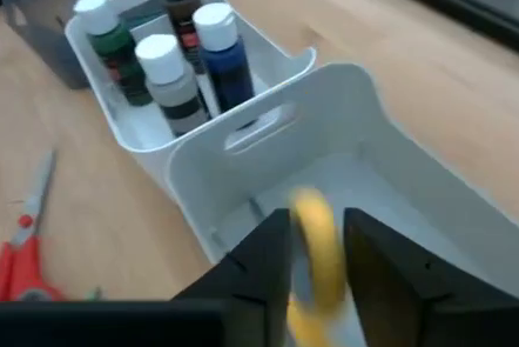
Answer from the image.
Which way to the white bin at (145, 138) from the tool tip, left or right?
I'd say left.
How far ahead of your fingertips is the white bin at (145, 138), counting only the way the gripper faces? Round it.
Looks like 0.22 m.
